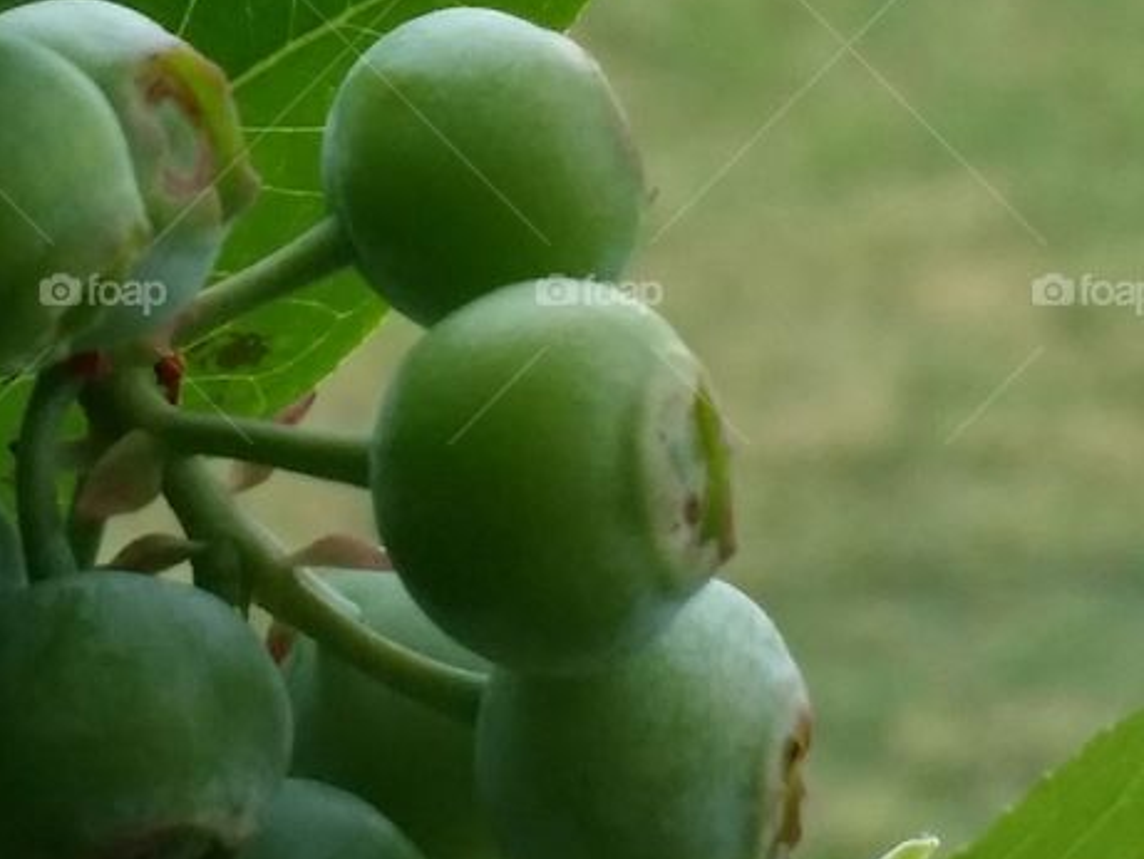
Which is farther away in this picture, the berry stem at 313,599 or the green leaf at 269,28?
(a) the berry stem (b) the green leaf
b

